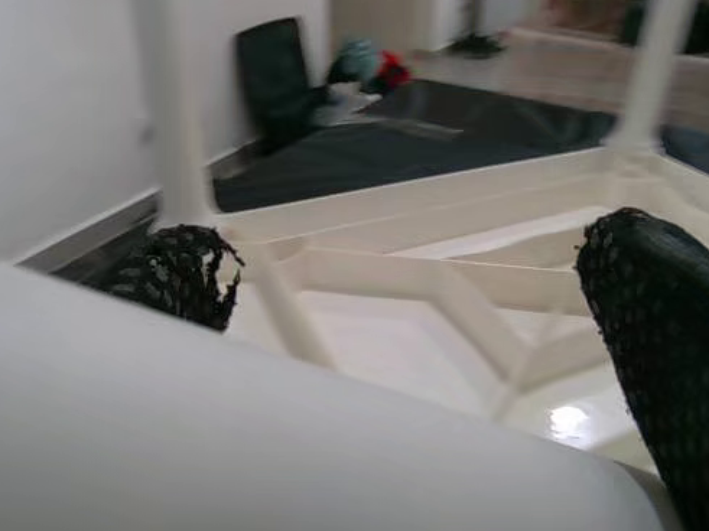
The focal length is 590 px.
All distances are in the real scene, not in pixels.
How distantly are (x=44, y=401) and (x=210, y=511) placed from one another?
0.018 m

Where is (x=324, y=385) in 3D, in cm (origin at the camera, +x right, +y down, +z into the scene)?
(-0.3, 1.3, 6.3)

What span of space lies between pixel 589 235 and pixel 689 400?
3.0cm

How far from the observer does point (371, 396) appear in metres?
0.065

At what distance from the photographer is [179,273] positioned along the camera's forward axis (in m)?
0.086

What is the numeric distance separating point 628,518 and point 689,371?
0.061 ft

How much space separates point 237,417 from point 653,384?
0.054 m

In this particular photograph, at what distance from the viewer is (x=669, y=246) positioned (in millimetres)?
78

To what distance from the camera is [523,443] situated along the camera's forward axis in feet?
0.229

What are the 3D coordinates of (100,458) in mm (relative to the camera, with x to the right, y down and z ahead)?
(-23, 17, 54)

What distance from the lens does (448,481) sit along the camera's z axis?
6.3 centimetres

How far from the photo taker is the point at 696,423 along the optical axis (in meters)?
0.070

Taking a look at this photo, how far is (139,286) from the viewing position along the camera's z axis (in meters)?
0.078

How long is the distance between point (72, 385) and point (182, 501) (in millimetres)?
15

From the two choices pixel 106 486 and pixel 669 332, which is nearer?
pixel 106 486

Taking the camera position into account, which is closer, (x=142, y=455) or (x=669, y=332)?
(x=142, y=455)

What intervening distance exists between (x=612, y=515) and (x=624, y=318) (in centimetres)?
2.7

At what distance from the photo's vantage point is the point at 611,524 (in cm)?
6.6

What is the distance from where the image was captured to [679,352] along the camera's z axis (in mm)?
73

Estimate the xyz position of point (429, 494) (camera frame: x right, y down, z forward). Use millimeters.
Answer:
(8, 23, 62)
